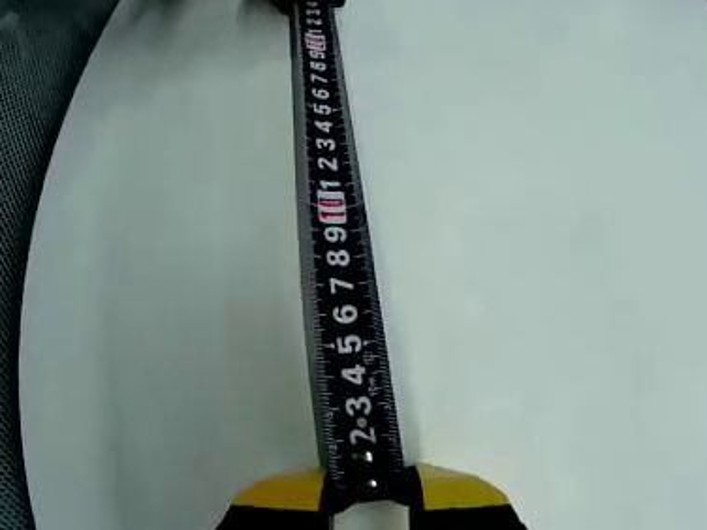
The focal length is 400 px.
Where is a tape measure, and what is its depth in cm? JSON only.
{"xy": [346, 337], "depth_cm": 12.2}
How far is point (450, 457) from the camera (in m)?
0.126
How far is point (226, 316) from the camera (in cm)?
14.4
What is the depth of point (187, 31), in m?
0.199
